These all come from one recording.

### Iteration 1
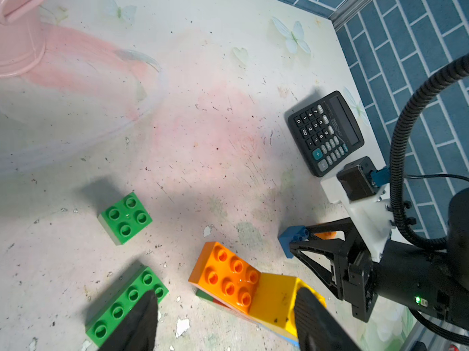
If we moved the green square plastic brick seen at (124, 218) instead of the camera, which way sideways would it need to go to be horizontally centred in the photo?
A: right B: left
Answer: A
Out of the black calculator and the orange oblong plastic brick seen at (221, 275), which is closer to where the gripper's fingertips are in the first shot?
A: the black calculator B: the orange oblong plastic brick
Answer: B

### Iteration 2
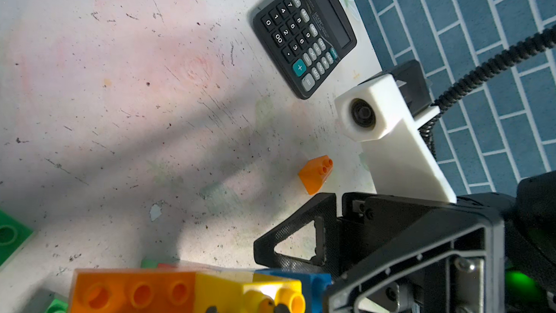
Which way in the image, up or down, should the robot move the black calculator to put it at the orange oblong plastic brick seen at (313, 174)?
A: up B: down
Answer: B

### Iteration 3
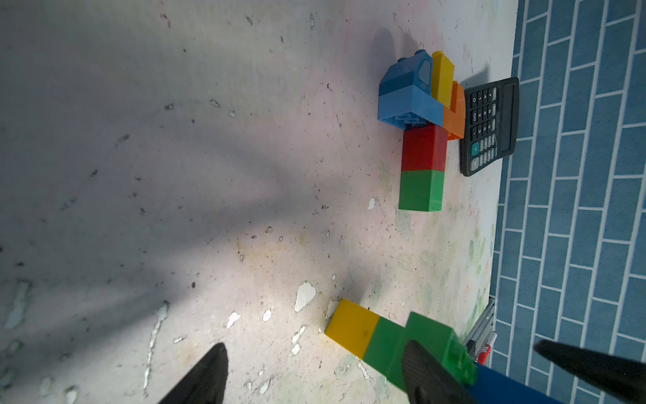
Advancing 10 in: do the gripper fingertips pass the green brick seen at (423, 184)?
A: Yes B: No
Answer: A
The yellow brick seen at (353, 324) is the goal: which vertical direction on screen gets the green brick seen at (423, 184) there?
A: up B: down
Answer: B
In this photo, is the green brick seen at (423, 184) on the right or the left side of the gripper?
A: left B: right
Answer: B
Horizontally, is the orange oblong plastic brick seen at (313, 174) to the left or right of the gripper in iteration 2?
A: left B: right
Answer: B
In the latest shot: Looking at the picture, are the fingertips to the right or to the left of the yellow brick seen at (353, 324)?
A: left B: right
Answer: A
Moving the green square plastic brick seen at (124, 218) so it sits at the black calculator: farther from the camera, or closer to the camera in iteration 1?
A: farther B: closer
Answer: A
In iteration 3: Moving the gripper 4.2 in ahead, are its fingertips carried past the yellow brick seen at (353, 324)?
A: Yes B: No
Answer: A
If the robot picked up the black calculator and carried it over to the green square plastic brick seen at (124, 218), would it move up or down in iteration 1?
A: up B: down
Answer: B
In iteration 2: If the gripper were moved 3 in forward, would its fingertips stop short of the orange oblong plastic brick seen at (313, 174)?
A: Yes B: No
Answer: A
